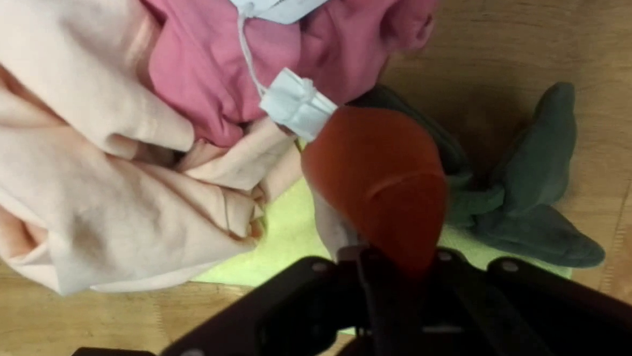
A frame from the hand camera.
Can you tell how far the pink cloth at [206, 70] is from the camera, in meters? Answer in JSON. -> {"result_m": 0.162}
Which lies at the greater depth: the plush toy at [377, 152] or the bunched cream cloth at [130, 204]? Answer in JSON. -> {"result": "bunched cream cloth"}
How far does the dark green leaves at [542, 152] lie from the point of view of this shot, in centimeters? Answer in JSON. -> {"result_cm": 21.0}
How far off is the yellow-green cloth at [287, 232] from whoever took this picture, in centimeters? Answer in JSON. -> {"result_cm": 24.8}
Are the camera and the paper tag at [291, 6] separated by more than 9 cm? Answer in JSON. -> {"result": true}
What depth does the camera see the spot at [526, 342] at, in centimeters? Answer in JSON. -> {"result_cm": 8.1}
